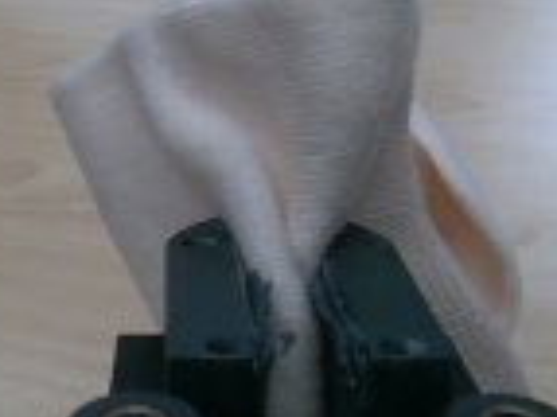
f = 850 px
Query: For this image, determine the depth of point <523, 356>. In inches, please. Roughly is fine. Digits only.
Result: 9
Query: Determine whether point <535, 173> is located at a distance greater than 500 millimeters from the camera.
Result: No
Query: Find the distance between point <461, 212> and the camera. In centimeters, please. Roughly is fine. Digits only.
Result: 14
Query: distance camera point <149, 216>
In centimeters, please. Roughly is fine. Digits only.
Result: 11
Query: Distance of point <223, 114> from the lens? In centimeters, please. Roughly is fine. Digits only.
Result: 10
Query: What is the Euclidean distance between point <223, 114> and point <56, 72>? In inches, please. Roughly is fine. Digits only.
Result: 10
